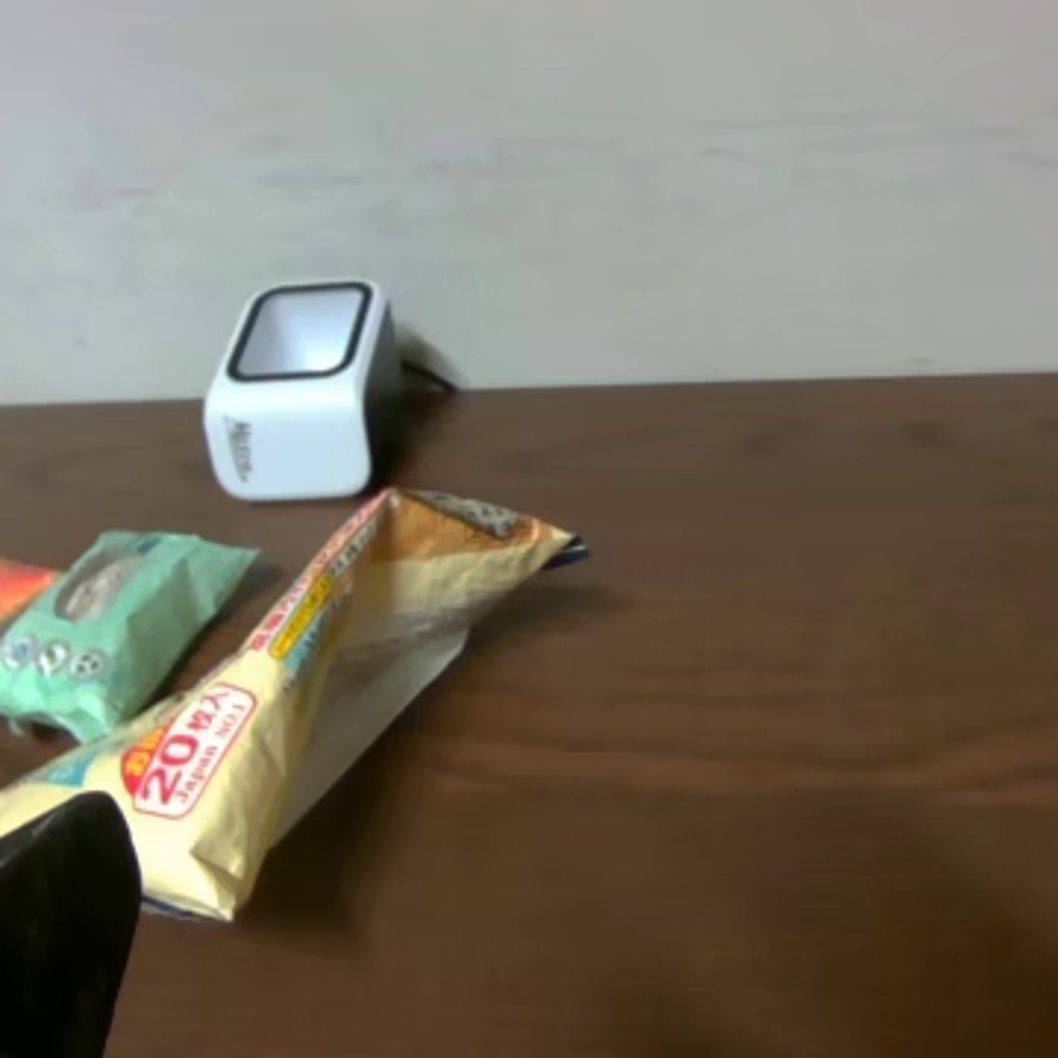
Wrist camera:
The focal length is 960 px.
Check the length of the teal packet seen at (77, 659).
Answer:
10.2 centimeters
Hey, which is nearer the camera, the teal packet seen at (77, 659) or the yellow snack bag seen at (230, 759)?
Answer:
the yellow snack bag
